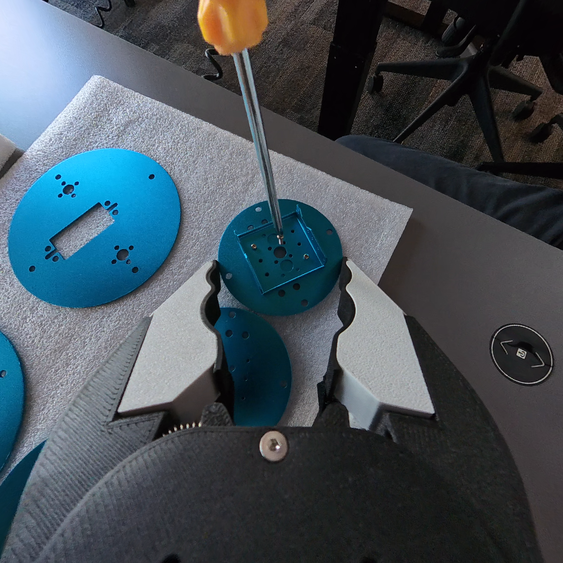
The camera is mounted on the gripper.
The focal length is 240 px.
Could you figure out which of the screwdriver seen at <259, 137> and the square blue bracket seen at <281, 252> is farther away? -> The square blue bracket.
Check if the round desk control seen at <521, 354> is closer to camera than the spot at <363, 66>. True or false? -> True.
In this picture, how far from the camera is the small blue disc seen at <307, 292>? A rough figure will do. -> Maybe 15cm.
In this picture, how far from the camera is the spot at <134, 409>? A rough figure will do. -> About 6cm from the camera.
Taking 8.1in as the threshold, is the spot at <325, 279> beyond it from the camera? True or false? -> False.
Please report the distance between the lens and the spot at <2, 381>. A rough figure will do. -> Around 14cm.
